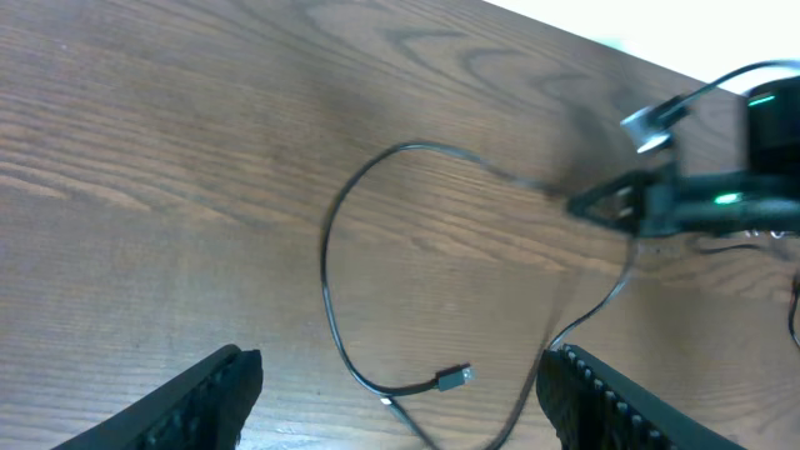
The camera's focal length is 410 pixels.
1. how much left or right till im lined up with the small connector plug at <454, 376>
right 2.0 inches
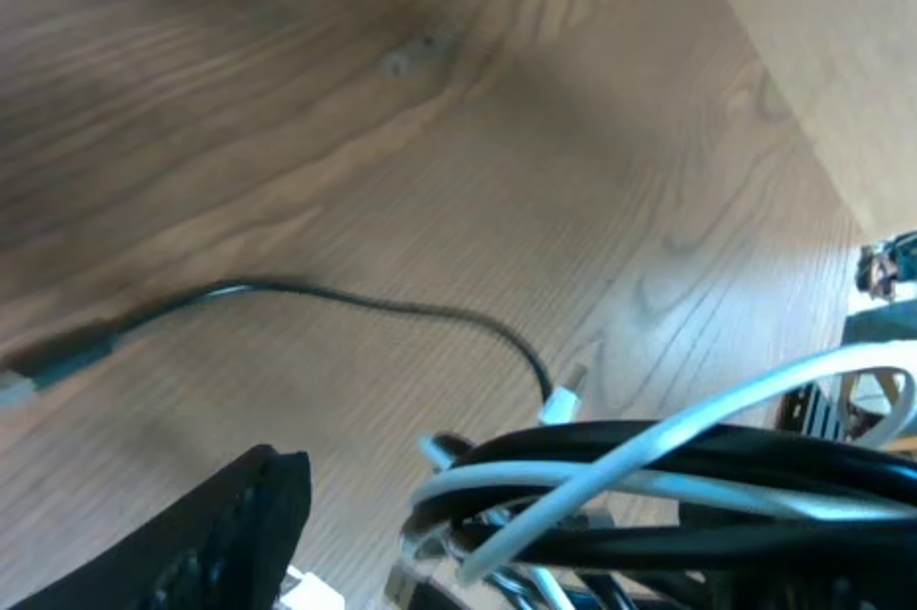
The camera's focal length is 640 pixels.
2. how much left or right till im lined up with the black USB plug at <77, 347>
left 6.2 inches
